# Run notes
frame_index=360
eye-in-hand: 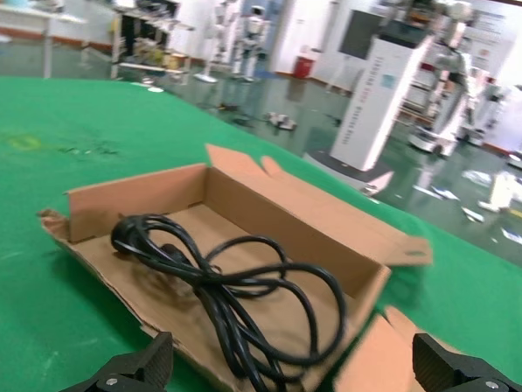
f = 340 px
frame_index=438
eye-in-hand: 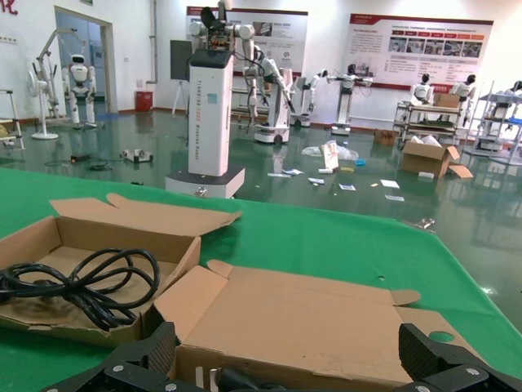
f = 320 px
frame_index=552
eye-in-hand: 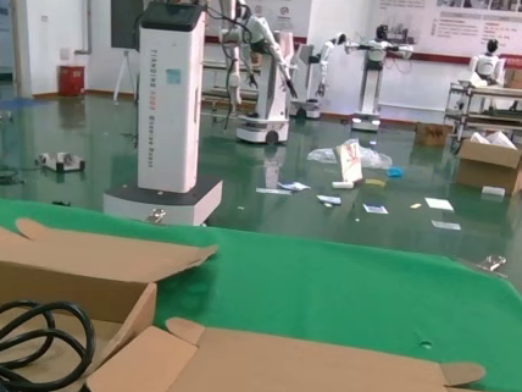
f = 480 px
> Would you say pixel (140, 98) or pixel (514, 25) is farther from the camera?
Pixel (514, 25)
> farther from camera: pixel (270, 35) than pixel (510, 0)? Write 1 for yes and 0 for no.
0
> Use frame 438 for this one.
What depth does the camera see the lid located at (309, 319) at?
0.369 m
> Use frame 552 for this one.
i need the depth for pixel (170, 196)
2.596 m
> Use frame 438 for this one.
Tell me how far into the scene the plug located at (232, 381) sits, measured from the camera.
0.259 m
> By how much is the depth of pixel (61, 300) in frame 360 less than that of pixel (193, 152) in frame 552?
2.438 m
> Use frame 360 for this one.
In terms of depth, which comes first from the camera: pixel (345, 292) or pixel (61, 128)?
Pixel (345, 292)
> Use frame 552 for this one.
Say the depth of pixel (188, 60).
2.471 m
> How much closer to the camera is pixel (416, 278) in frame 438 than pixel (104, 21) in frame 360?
4.071 m
